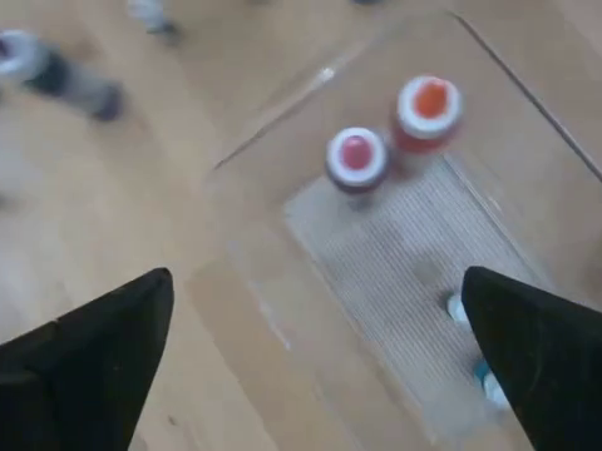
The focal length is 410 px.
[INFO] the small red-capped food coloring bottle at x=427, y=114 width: 3.1 cm.
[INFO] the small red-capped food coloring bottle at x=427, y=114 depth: 18.9 cm.
